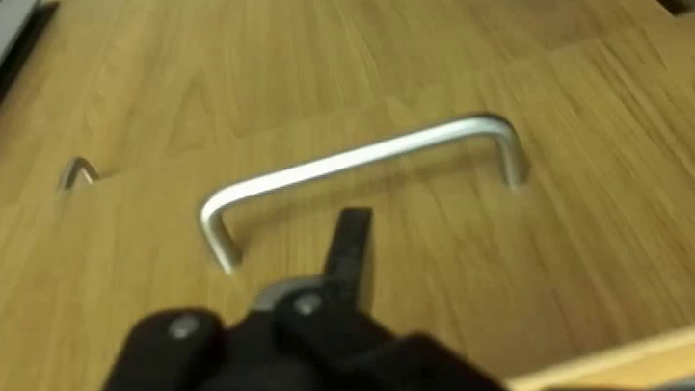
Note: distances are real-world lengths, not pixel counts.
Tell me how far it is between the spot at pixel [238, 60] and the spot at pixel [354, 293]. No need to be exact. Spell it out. fifty-two centimetres
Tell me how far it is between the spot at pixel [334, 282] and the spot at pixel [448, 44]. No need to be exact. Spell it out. forty-five centimetres
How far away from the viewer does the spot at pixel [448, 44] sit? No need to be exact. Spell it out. fifty-five centimetres
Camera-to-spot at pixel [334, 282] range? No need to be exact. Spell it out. thirteen centimetres
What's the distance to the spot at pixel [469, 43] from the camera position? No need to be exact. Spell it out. fifty-four centimetres
